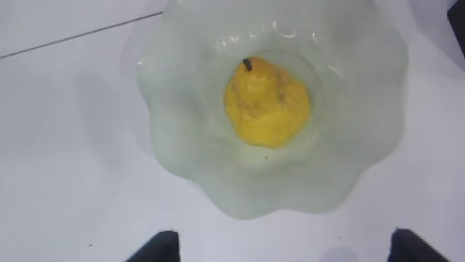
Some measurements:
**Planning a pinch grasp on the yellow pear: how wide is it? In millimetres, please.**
70

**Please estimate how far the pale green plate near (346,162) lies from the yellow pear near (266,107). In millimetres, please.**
82

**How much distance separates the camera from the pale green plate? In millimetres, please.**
355

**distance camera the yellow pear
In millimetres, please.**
329

